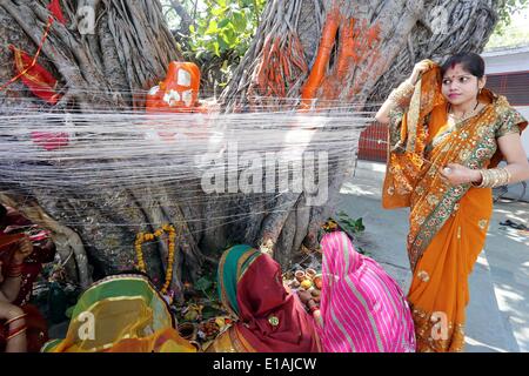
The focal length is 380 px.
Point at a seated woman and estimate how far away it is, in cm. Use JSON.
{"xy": [121, 320], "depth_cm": 144.9}
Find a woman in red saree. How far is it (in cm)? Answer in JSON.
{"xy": [260, 307], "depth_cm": 159.1}
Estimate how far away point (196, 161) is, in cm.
205.4
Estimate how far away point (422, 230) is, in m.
2.19
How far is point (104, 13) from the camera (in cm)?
221.9
